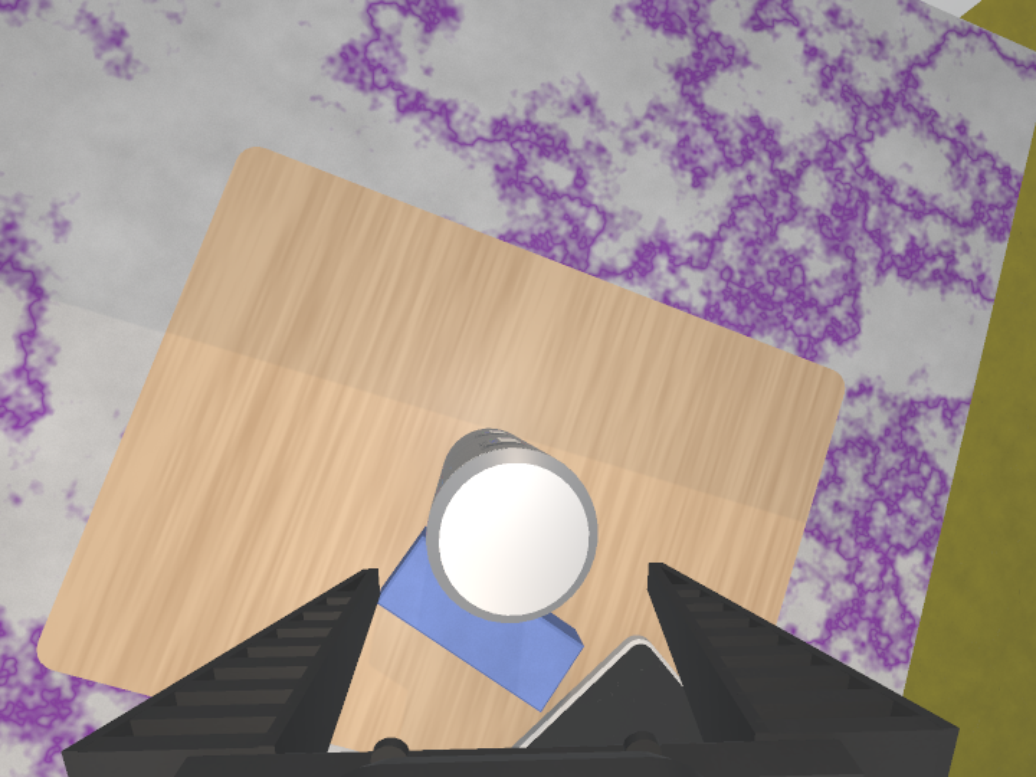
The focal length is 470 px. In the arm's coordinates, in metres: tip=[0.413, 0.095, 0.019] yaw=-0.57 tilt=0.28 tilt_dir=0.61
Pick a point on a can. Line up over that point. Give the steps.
Can: at (508, 528)
Going straight down, the gripper lands at: (508, 560)
Error right in the picture ≈ 0.000 m
Error up in the picture ≈ 0.009 m
Picture right, in the arm's axes = (cos(yaw), sin(yaw)) = (cos(-0.57), sin(-0.57)) = (0.842, -0.540)
Picture up, in the arm's axes = (-sin(yaw), cos(yaw)) = (0.540, 0.842)
Move = error right × picture right + error up × picture up = 0.000 × (0.842, -0.540) + 0.009 × (0.540, 0.842) = (0.005, 0.008) m
Target = tip + move = (0.413, 0.095) + (0.005, 0.008) = (0.418, 0.103) m
Length of the move = √(0.005² + 0.008²) = 0.009 m
Lined up before the move (within 0.02 m)? 0.009 < 0.02, so yes
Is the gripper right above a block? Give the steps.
Block: at (481, 642)
Going straight down, the gripper lands at: (508, 560)
Error right in the picture ≈ -0.005 m
Error up in the picture ≈ -0.078 m
Picture right, in the arm's axes = (cos(yaw), sin(yaw)) = (cos(-0.57), sin(-0.57)) = (0.842, -0.540)
Picture up, in the arm's axes = (-sin(yaw), cos(yaw)) = (0.540, 0.842)
Move = error right × picture right + error up × picture up = -0.005 × (0.842, -0.540) + (-0.078) × (0.540, 0.842) = (-0.046, -0.063) m
Target = tip + move = (0.413, 0.095) + (-0.046, -0.063) = (0.367, 0.032) m
Length of the move = √((-0.046)² + (-0.063)²) = 0.078 m
Lined up (within 0.02 m)? 0.078 ≥ 0.02, so no
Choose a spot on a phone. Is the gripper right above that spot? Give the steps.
Phone: at (620, 704)
Going straight down, the gripper lands at: (508, 560)
Error right in the picture ≈ 0.075 m
Error up in the picture ≈ -0.126 m
Picture right, in the arm's axes = (cos(yaw), sin(yaw)) = (cos(-0.57), sin(-0.57)) = (0.842, -0.540)
Picture up, in the arm's axes = (-sin(yaw), cos(yaw)) = (0.540, 0.842)
Move = error right × picture right + error up × picture up = 0.075 × (0.842, -0.540) + (-0.126) × (0.540, 0.842) = (-0.005, -0.147) m
Target = tip + move = (0.413, 0.095) + (-0.005, -0.147) = (0.408, -0.052) m
Length of the move = √((-0.005)² + (-0.147)²) = 0.147 m
Lined up (within 0.02 m)? 0.147 ≥ 0.02, so no
